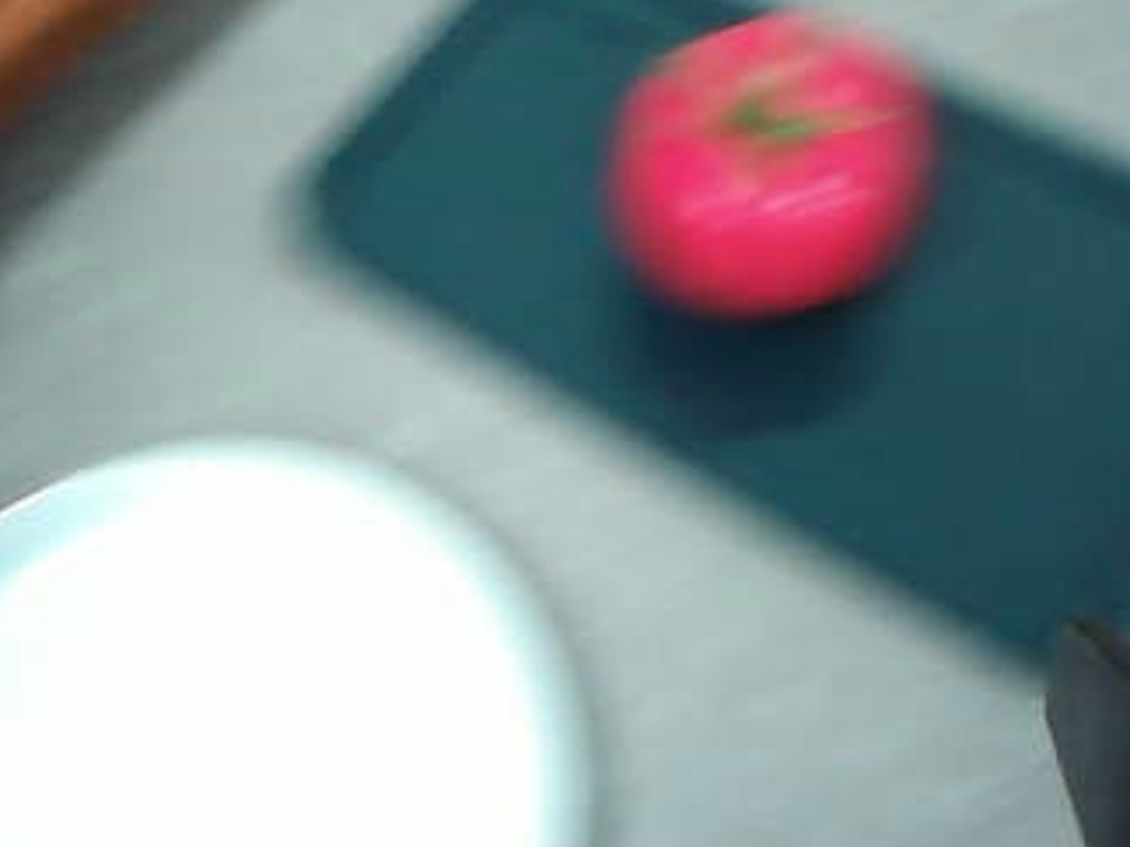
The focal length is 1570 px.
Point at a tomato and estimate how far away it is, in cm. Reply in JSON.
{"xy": [774, 162], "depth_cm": 40.6}
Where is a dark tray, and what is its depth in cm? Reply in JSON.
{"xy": [1037, 411], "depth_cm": 43.2}
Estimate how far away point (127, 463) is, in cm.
42.6
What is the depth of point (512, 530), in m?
0.429
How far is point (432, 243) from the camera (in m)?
0.475
